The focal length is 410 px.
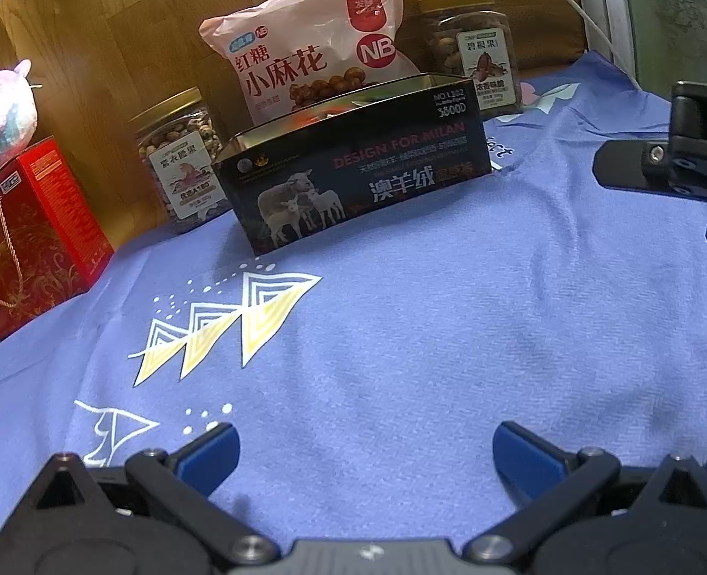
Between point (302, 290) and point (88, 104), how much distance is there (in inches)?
16.90

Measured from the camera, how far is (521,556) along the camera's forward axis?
5.1 centimetres

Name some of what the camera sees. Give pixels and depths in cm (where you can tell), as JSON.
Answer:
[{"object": "blue cloth", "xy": [389, 339], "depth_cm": 19.5}, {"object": "pink snack bag", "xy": [313, 51], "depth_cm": 38.4}, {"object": "open black tin box", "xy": [356, 165], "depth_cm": 28.2}, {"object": "red gift box", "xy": [19, 241]}]

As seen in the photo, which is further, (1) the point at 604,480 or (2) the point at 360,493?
(2) the point at 360,493

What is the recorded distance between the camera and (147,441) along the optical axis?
0.184m

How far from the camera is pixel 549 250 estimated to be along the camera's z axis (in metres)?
0.206

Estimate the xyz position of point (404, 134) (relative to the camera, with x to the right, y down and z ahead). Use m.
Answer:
(0.035, -0.110, 0.274)

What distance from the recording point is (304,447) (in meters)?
0.160

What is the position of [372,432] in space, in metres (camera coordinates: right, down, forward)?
(0.007, 0.059, 0.157)

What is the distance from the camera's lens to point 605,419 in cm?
12.6

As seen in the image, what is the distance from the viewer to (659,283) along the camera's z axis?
0.164m

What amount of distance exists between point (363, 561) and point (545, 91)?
550 millimetres

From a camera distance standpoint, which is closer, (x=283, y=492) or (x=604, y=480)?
(x=604, y=480)

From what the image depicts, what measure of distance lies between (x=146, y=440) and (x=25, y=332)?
13.05 inches

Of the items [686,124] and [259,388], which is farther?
[259,388]

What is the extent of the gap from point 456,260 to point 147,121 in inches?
14.27

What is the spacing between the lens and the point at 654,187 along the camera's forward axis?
9.6cm

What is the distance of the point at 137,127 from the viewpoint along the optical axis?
1.255 feet
